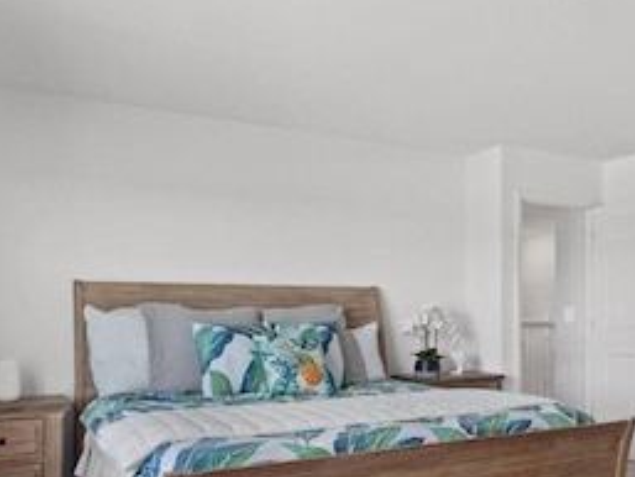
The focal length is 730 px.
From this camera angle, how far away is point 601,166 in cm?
565

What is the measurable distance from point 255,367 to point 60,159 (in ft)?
5.44

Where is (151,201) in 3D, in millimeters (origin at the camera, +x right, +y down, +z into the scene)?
(-951, -199, 4520)

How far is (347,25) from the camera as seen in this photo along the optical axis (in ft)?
10.7

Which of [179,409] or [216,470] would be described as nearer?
[216,470]

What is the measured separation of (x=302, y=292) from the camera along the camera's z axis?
4762 millimetres

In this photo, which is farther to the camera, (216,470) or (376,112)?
(376,112)

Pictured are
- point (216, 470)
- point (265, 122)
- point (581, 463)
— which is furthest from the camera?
point (265, 122)

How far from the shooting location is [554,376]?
601 centimetres

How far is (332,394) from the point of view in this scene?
3745 mm

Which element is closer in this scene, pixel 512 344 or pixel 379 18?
pixel 379 18

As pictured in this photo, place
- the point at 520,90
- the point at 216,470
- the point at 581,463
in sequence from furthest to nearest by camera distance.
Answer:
the point at 520,90 → the point at 581,463 → the point at 216,470

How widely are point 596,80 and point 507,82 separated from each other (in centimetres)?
46

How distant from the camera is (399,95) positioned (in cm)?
416

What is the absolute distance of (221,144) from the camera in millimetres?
4747

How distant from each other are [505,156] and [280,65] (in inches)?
84.2

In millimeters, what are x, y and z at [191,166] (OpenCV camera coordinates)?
(-738, -417, 4646)

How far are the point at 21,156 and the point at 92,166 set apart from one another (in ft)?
1.19

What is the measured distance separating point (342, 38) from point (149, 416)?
6.07ft

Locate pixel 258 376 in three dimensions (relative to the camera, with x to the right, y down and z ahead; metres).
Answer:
(-0.29, 0.72, 3.75)

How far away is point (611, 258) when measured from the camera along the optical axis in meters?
5.41

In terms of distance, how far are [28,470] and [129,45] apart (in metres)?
2.05
